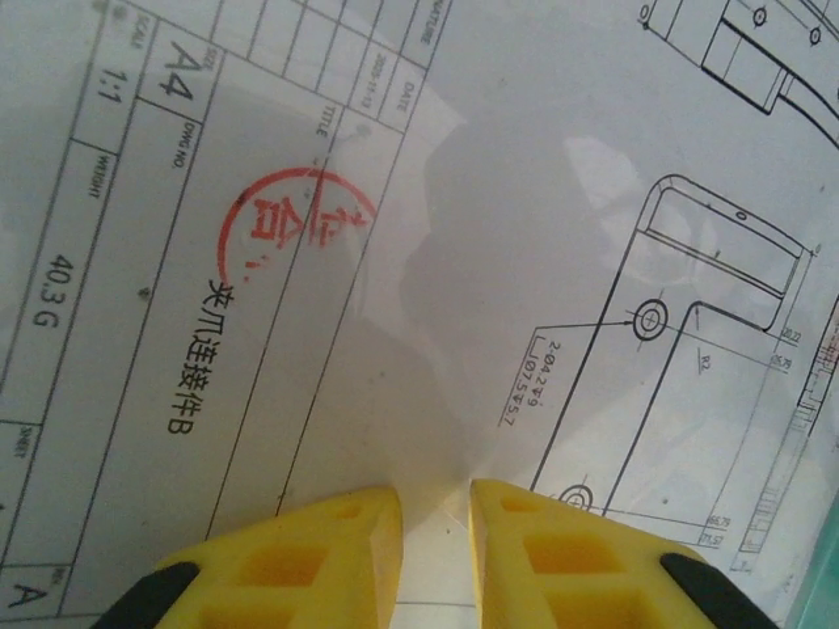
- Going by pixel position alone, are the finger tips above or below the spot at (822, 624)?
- above
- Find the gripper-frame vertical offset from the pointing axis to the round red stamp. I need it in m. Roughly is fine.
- 0.06 m up
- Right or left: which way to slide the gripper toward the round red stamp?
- left
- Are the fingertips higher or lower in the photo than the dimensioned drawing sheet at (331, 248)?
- lower
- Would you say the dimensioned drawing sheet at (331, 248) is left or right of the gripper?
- left
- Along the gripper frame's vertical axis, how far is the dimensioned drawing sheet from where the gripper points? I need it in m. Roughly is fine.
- 0.05 m up
